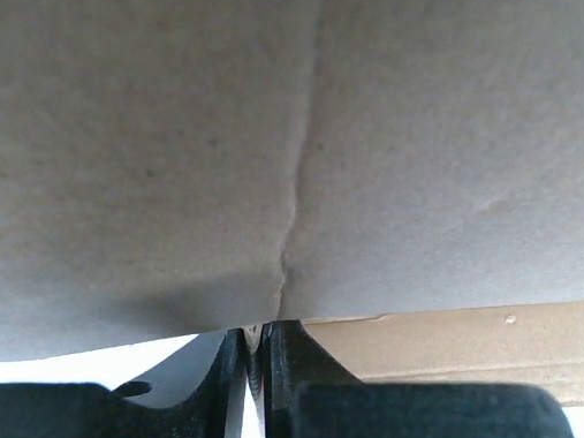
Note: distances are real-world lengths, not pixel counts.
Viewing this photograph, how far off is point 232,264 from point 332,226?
0.019 meters

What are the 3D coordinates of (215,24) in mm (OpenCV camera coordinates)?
(-8, -20, 47)

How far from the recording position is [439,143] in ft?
0.206

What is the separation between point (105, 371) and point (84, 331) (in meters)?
0.110

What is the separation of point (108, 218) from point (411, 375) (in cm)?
16.7

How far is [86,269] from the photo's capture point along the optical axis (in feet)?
0.247

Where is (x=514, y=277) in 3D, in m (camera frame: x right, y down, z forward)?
(0.047, 0.012, 0.095)

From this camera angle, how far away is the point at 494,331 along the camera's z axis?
20.4cm

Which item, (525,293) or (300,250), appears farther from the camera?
(525,293)

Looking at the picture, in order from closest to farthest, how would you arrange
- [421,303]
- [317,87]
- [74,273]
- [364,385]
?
[364,385]
[317,87]
[74,273]
[421,303]

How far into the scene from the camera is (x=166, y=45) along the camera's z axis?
4.8 centimetres

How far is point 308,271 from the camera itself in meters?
0.084

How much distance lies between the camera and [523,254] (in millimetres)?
88

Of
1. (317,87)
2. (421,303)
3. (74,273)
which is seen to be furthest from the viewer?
(421,303)

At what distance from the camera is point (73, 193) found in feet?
0.202

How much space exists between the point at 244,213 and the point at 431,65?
0.033m

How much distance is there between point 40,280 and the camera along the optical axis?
7.6 cm

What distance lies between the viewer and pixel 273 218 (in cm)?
7.1

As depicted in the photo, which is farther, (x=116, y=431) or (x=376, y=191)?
(x=376, y=191)

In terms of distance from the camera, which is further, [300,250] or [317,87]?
[300,250]

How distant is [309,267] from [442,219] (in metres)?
0.025

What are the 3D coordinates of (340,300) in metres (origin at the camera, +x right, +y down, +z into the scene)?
(0.010, 0.017, 0.094)

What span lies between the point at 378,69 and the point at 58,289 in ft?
0.214
